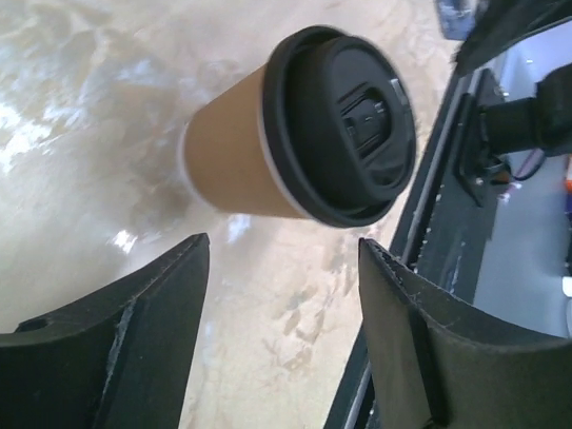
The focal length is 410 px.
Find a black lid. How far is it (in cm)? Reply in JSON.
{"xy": [338, 123], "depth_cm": 14.5}
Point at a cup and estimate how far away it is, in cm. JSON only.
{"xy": [311, 138], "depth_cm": 15.1}
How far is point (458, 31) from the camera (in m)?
0.525
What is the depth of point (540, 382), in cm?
4.3
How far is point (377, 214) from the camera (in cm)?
17.8
